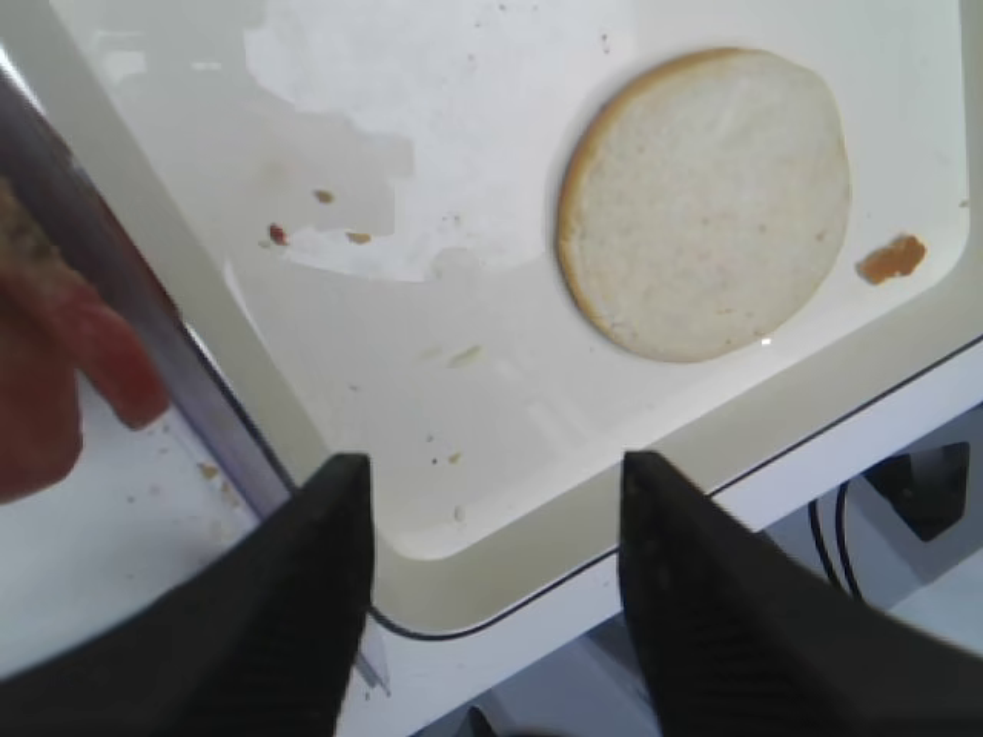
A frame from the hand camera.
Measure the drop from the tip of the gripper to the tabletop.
9.9cm
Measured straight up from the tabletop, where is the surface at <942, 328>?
1.8cm
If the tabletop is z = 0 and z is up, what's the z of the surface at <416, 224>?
0.0cm
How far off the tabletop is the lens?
19.2cm
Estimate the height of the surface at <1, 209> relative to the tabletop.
5.3cm
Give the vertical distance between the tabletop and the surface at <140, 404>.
5.3cm
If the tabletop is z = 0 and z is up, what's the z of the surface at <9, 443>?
5.2cm
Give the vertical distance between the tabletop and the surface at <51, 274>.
5.2cm
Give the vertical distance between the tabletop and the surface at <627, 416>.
0.0cm
